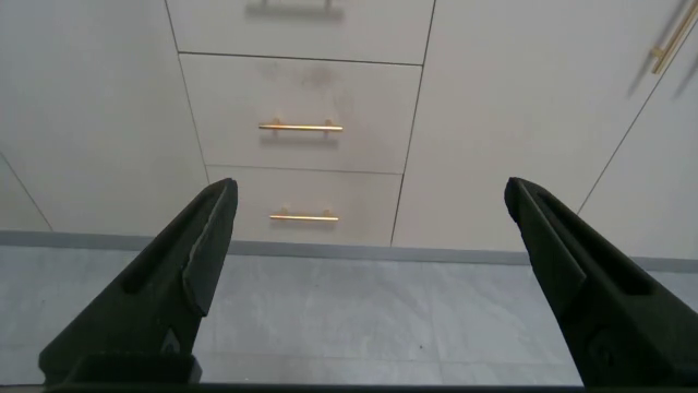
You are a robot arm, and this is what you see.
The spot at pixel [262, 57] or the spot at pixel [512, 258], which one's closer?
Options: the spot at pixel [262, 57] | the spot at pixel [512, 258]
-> the spot at pixel [262, 57]
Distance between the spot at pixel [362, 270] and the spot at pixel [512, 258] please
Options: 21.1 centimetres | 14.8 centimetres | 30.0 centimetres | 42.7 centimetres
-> 42.7 centimetres
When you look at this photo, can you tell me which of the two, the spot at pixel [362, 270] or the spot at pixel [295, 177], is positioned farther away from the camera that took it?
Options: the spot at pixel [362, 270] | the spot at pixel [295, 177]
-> the spot at pixel [362, 270]
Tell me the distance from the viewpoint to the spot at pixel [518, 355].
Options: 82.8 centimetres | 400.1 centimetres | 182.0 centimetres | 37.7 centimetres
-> 82.8 centimetres
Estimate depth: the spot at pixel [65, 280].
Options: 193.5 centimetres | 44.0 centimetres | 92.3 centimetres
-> 92.3 centimetres
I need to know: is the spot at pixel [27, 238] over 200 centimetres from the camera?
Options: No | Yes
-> No
